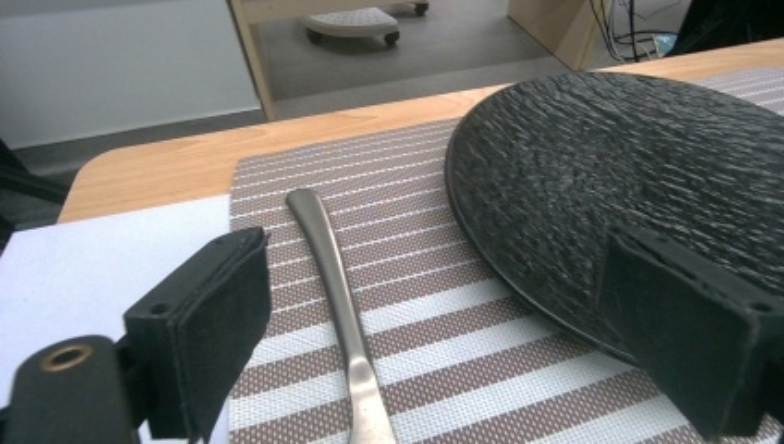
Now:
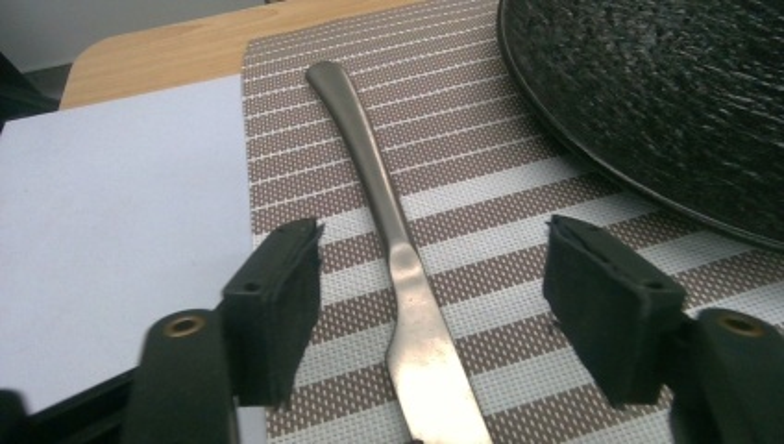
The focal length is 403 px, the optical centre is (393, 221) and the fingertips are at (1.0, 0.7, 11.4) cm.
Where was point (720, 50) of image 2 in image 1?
[621, 191]
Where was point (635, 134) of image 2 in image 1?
[552, 263]
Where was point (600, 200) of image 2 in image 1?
[518, 321]
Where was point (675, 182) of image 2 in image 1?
[580, 308]
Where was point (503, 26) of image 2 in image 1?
[449, 168]
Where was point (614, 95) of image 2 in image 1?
[538, 228]
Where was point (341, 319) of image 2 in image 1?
[304, 427]
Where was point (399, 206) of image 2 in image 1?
[358, 321]
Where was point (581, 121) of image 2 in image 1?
[508, 253]
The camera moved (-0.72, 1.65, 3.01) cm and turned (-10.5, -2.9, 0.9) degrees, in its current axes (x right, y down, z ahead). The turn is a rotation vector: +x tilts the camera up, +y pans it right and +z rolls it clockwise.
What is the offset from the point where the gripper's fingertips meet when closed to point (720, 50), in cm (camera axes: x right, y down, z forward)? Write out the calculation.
In image 1: (621, 191)
Lens distortion: small
With the camera's turn undone = (621, 191) rotated by (10.5, 2.9, -0.9) degrees = (656, 109)
Parallax in x = 656 - 720 = -64 px
Pixels from centre = 656 - 393 = 263 px
Depth = (focal length × move right - pixels from centre × move ahead) / parallax = (403 × (-0.72) - 263 × 3.01) / (-64) = (-290.16 - 791.63) / (-64) = -1081.79 / (-64) = 16.9 cm
Right of the camera ≈ 13.9 cm
Down from the camera ≈ -7.3 cm
Offset = (right, down, depth) - fingertips = (13.9, -7.3, 16.9) - (1.0, 0.7, 11.4) = (12.9, -8.0, 5.5) cm
Between the fingers? no
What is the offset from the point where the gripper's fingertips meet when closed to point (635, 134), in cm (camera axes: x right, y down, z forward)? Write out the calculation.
In image 1: (552, 263)
Lens distortion: small
With the camera's turn undone = (552, 263) rotated by (10.5, 2.9, -0.9) degrees = (576, 186)
Parallax in x = 576 - 635 = -59 px
Pixels from centre = 576 - 393 = 183 px
Depth = (focal length × move right - pixels from centre × move ahead) / parallax = (403 × (-0.72) - 183 × 3.01) / (-59) = (-290.16 - 550.83) / (-59) = -840.99 / (-59) = 14.3 cm
Right of the camera = (x - centre x) × depth / focal length = (635 - 393) × 14.3 / 403 = 8.6 cm
Down from the camera = (y - centre y) × depth / focal length = (134 - 221) × 14.3 / 403 = -3.1 cm
Offset = (right, down, depth) - fingertips = (8.6, -3.1, 14.3) - (1.0, 0.7, 11.4) = (7.6, -3.8, 2.9) cm
Between the fingers? no
